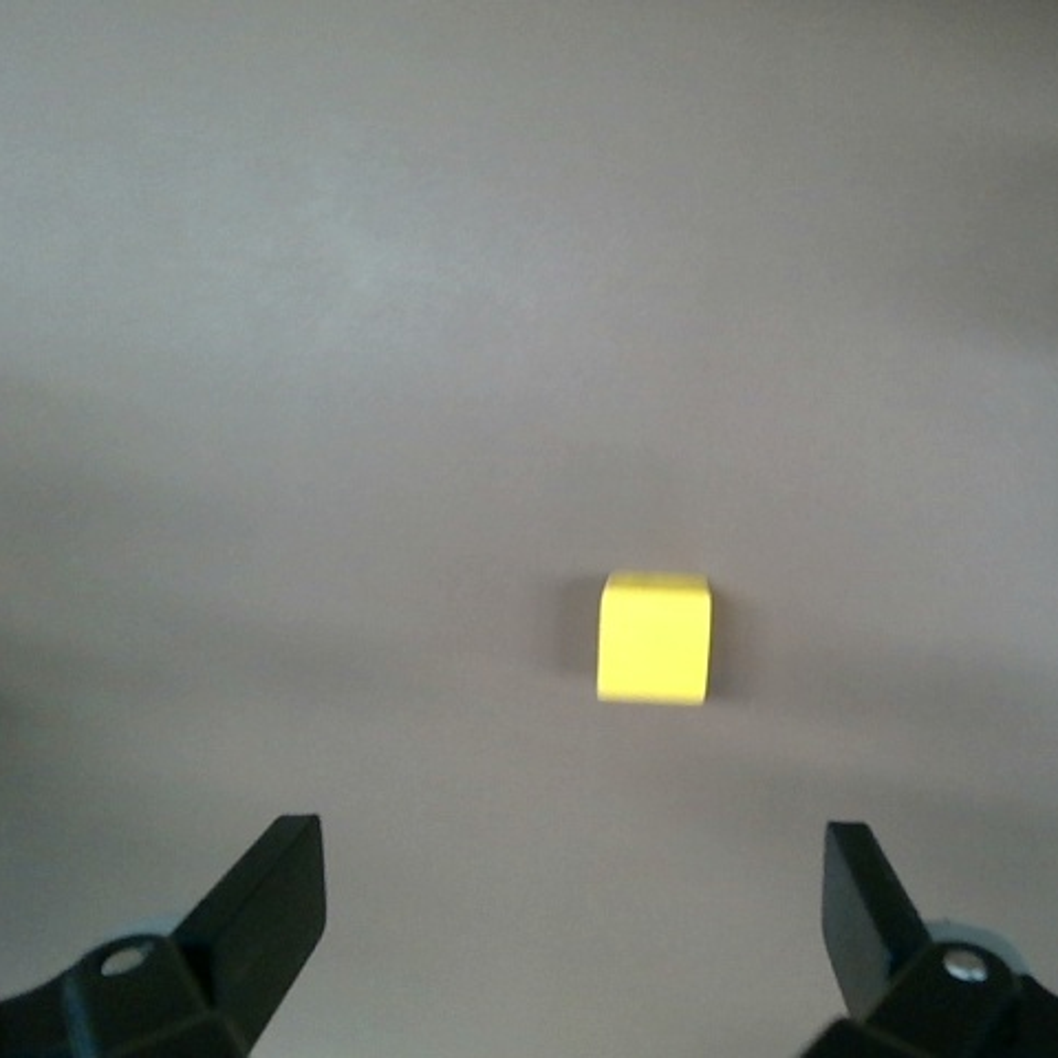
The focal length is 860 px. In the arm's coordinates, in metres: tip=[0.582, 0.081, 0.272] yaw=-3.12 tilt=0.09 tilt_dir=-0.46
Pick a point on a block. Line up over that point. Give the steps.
Block: pixel (655, 638)
Going straight down, the gripper lands at: (648, 626)
Gap right in the picture: about 0.003 m
Gap up in the picture: about -0.006 m
Picture right, in the arm's axes = (cos(yaw), sin(yaw)) = (cos(-3.12), sin(-3.12)) = (-1.000, -0.022)
Picture up, in the arm's axes = (-sin(yaw), cos(yaw)) = (0.022, -1.000)
Move = gap right * picture right + gap up * picture up = 0.003 * (-1.000, -0.022) + (-0.006) * (0.022, -1.000) = (-0.003, 0.006) m
Target = tip + move = (0.582, 0.081) + (-0.003, 0.006) = (0.579, 0.087) m
Length of the move = sqrt((-0.003)^2 + 0.006^2) = 0.007 m
Lined up to begin with (within 0.02 m)? 0.007 < 0.02, so yes
